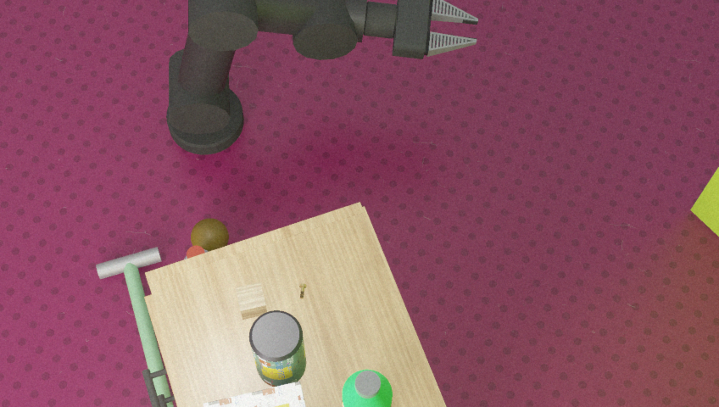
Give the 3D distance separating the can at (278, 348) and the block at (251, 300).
About 14 centimeters.
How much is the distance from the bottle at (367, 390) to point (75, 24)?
About 119 centimeters.
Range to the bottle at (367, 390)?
About 128 centimeters.
